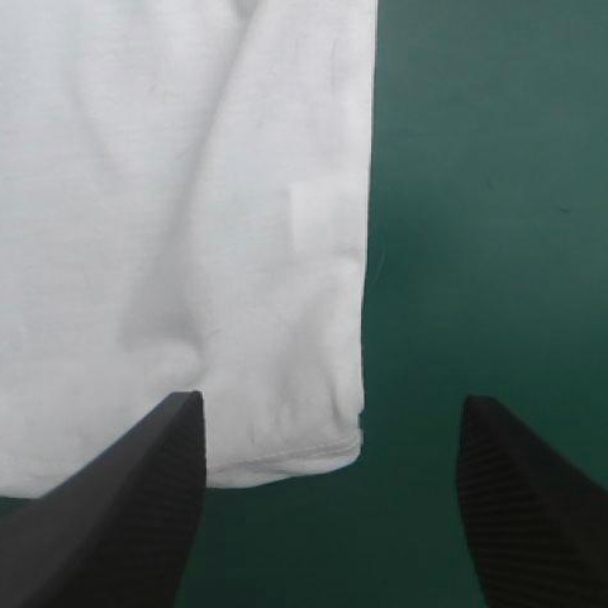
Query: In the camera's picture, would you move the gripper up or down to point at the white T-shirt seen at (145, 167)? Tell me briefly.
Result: Up in the wrist-cam view.
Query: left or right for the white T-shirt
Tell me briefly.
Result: Easy: left.
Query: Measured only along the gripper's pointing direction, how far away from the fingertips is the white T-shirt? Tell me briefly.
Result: Around 0.078 meters to go.
